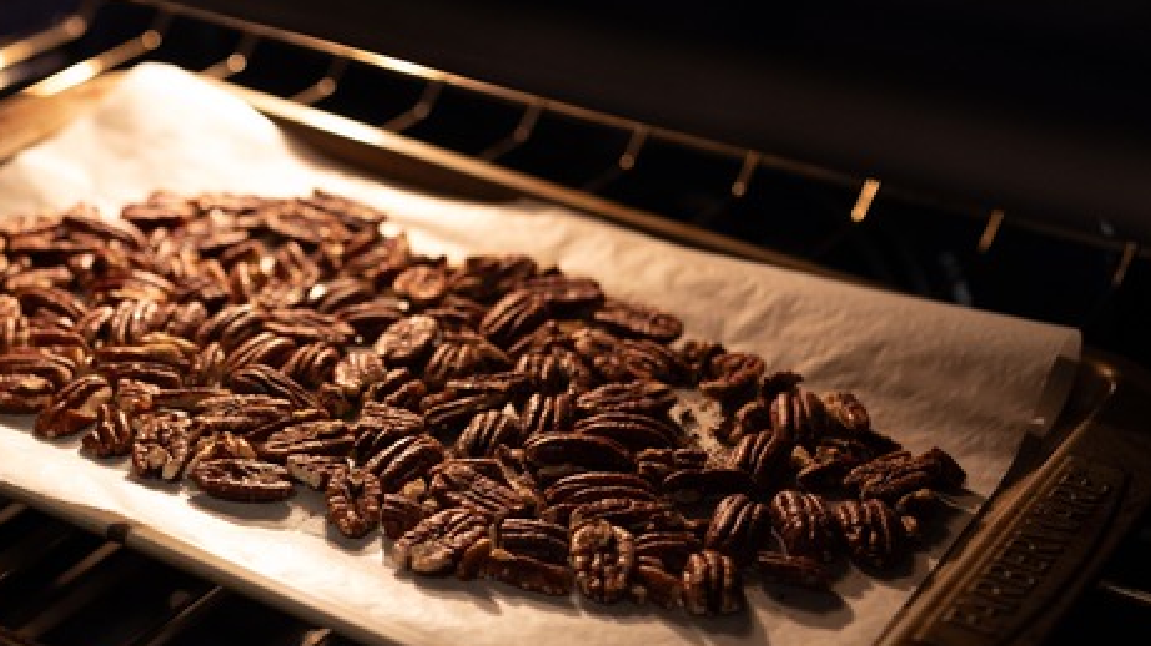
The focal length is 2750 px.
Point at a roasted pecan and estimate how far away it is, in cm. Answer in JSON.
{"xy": [632, 430], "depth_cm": 74.2}
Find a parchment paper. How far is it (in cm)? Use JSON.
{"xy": [358, 584], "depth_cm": 69.6}
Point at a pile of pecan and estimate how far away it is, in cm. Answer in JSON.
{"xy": [425, 400], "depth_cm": 76.6}
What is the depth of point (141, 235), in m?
0.847
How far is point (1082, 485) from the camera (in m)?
0.702
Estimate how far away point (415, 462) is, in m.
0.735
